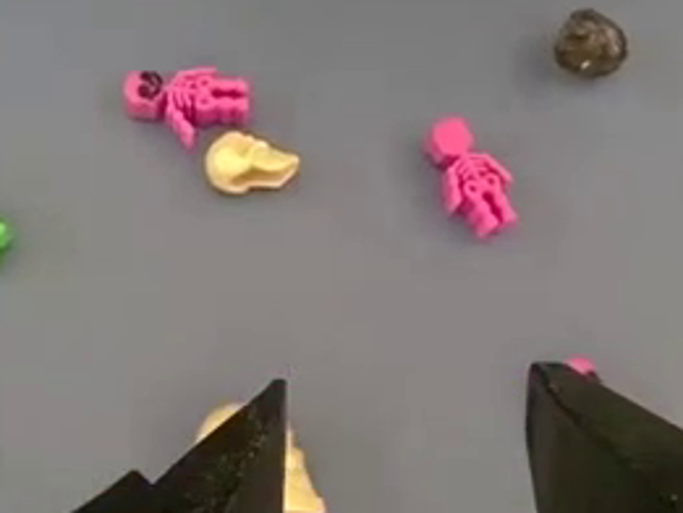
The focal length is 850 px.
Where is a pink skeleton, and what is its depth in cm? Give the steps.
Position in the image: (200, 100)
Edges: (130, 112), (250, 103)
Apparent span = √((250 − 130)² + (112 − 103)²) = 120 px
Real span ≈ 3.3 cm
Depth = focal length × real span ÷ apparent span = 850 × 3.3 ÷ 120 = 23.4 cm
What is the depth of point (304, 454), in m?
0.210
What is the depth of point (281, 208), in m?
0.233
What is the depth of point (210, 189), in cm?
23.3
